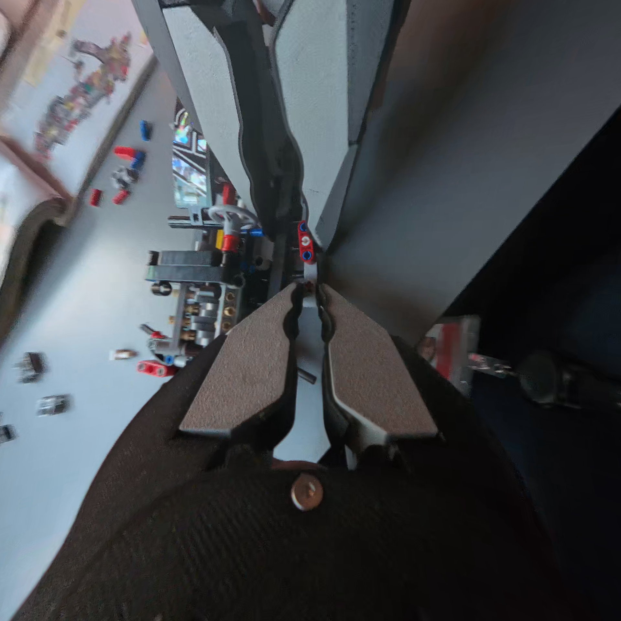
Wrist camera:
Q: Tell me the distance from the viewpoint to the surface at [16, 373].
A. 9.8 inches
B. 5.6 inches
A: A. 9.8 inches
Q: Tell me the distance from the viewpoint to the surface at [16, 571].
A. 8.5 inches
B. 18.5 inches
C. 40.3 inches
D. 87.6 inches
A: A. 8.5 inches
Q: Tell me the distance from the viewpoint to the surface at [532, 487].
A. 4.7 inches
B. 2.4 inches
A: A. 4.7 inches
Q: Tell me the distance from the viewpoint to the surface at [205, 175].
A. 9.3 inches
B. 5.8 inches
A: B. 5.8 inches
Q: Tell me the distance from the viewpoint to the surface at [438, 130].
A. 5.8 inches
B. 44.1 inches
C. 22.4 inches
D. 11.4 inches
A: A. 5.8 inches
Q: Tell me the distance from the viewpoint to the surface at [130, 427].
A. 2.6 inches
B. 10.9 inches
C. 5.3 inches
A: A. 2.6 inches
